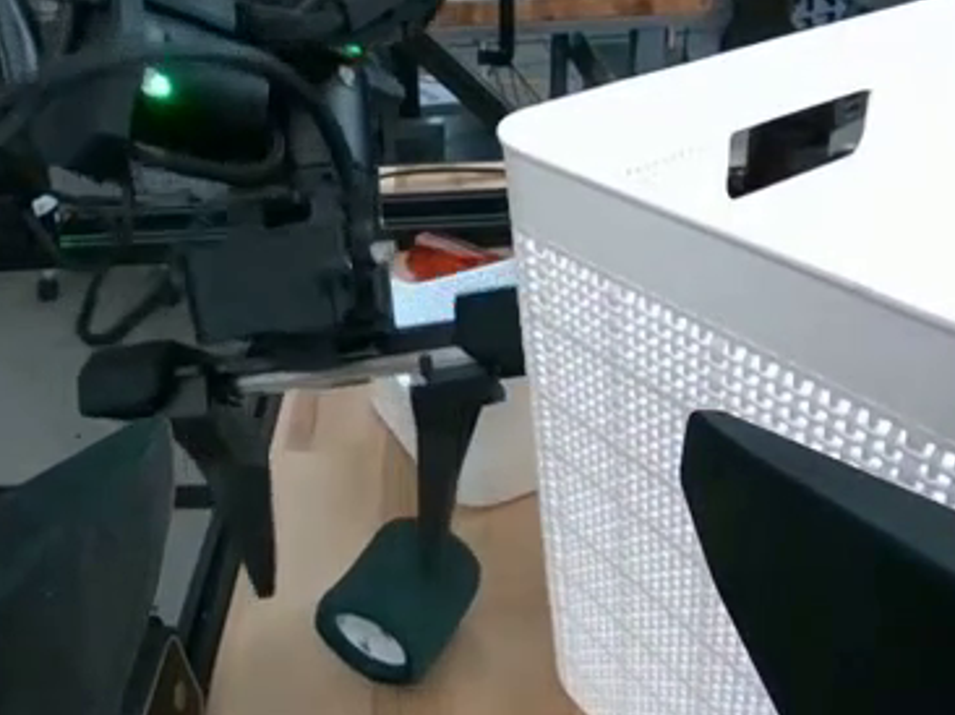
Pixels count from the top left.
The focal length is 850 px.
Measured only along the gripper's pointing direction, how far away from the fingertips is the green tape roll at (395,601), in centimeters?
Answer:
16.3 cm from the fingertips.
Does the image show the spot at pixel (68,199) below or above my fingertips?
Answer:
In the image, the spot at pixel (68,199) is above the fingertips.
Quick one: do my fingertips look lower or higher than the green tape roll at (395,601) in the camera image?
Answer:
The fingertips are higher in the camera image.
